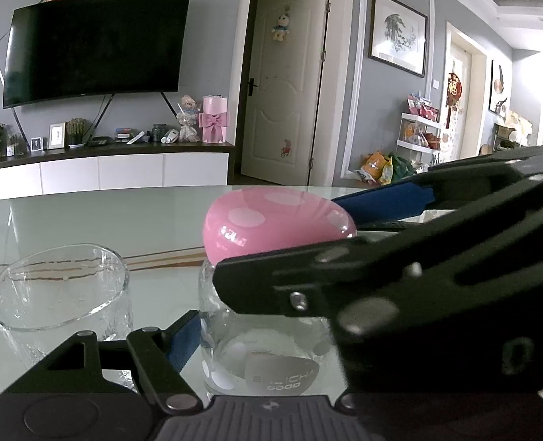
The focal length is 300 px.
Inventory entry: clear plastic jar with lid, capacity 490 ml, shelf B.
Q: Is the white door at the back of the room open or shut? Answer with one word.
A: Shut
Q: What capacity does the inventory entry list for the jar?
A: The entry lists a capacity of 490 ml.
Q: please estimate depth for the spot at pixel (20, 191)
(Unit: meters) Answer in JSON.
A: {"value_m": 1.20}
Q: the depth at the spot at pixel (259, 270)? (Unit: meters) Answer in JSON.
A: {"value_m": 0.08}
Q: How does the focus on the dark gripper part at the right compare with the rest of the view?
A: The dark gripper part at the right is blurry, while the room behind it looks sharper.
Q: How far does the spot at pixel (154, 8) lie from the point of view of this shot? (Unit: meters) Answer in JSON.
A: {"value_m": 1.30}
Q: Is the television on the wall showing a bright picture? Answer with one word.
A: No
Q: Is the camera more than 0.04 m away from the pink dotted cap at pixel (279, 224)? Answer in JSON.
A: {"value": true}
